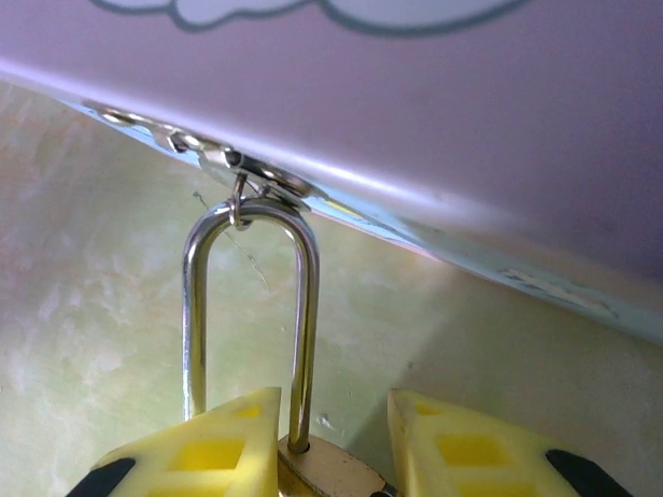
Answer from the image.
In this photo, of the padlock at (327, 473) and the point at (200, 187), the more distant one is the point at (200, 187).
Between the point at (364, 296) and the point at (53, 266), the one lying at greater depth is the point at (53, 266).
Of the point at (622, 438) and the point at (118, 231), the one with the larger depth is the point at (118, 231).
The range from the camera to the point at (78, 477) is 13.4 centimetres.
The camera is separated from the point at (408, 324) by 10.0 centimetres.
